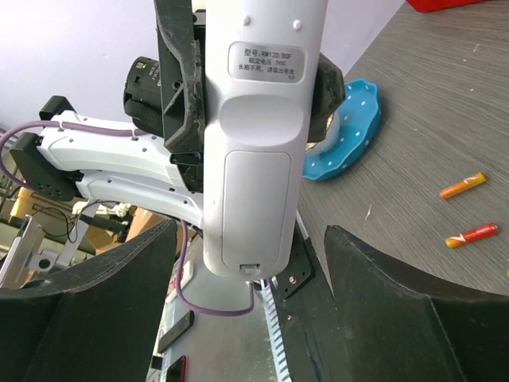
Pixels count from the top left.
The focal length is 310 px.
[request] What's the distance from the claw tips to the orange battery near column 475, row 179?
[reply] 26.6 centimeters
